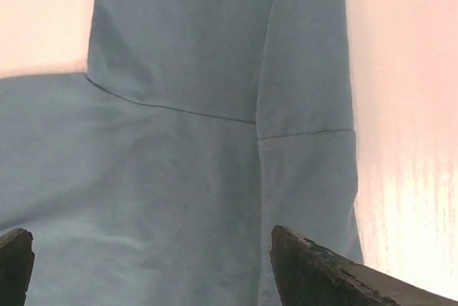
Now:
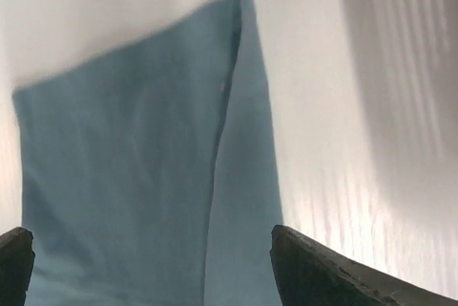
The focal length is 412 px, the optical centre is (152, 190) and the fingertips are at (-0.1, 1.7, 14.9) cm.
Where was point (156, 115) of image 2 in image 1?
out of view
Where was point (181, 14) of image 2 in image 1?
out of view
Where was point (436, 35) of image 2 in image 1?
out of view
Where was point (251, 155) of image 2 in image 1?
out of view
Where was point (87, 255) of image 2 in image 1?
[148, 74]
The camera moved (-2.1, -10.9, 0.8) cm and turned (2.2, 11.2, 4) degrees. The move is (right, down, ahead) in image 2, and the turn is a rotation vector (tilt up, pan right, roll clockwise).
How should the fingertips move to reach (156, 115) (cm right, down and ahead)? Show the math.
Same point in image 1: out of view, so can't triangulate
Estimated depth ≈ 25.7 cm
Right of the camera = (x − centre x) × depth / focal length = (156 − 152) × 25.7 / 412 = 0.2 cm
Down from the camera = (y − centre y) × depth / focal length = (115 − 190) × 25.7 / 412 = -4.7 cm
Offset = (right, down, depth) − fingertips = (0.2, -4.7, 25.7) − (-0.1, 1.7, 14.9) = (0.3, -6.4, 10.8) cm
Would the fingertips close on that exact spot? no
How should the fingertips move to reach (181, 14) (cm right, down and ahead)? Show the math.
Same point in image 1: out of view, so can't triangulate
Estimated depth ≈ 25.3 cm
Right of the camera = (x − centre x) × depth / focal length = (181 − 152) × 25.3 / 412 = 1.8 cm
Down from the camera = (y − centre y) × depth / focal length = (14 − 190) × 25.3 / 412 = -10.8 cm
Offset = (right, down, depth) − fingertips = (1.8, -10.8, 25.3) − (-0.1, 1.7, 14.9) = (1.9, -12.5, 10.4) cm
Would the fingertips close on that exact spot? no
